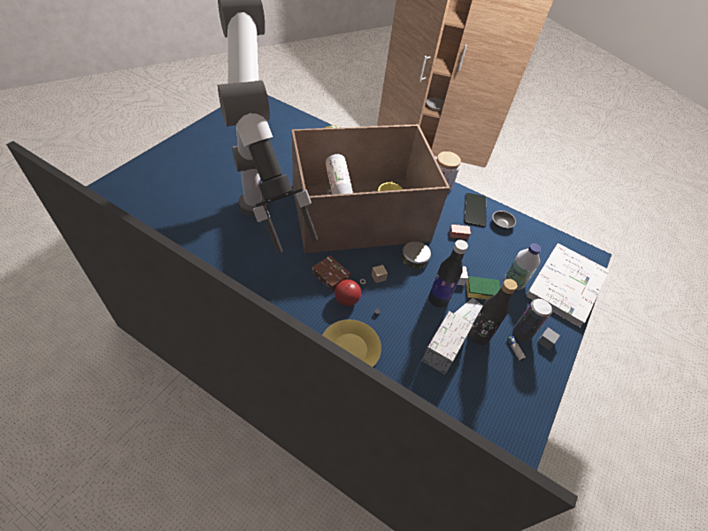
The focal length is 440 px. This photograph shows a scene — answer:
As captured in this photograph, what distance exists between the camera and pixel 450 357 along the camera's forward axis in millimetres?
1062

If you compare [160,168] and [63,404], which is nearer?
[160,168]

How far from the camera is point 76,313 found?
74.24 inches

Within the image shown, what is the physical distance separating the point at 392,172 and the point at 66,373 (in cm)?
145.9

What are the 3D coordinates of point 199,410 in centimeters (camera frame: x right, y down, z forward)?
(-58.3, 54.6, 168.0)

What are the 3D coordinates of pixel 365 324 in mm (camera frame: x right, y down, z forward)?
(29, 154, 1161)

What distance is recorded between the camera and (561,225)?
2513 mm

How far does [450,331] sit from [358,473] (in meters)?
0.531

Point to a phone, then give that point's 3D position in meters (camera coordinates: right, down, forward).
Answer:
(475, 210), at (0.409, -0.186, 1.494)

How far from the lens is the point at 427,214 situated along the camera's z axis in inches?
50.93

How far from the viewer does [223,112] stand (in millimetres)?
782

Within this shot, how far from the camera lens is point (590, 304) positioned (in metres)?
1.261

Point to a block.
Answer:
(459,232)

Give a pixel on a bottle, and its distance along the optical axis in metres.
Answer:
[492, 314], 1.070 metres

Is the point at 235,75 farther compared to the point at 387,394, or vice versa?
the point at 387,394

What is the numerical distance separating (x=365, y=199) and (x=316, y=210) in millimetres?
136

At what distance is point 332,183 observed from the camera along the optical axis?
4.296ft

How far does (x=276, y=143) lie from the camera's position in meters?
1.634

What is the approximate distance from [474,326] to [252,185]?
74.4 centimetres

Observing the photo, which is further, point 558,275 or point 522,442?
point 558,275
